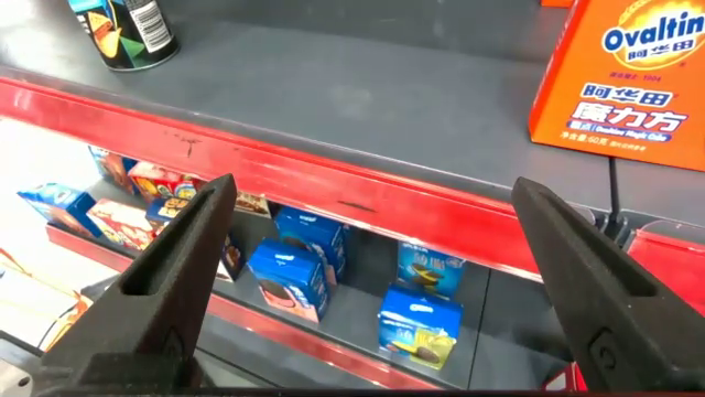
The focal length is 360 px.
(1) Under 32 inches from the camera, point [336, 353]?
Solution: Yes.
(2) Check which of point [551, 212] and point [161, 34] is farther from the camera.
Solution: point [161, 34]
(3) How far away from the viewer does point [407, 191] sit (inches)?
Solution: 8.5
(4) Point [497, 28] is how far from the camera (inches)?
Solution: 12.5
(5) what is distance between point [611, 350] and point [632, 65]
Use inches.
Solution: 6.4
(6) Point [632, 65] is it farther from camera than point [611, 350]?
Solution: Yes.
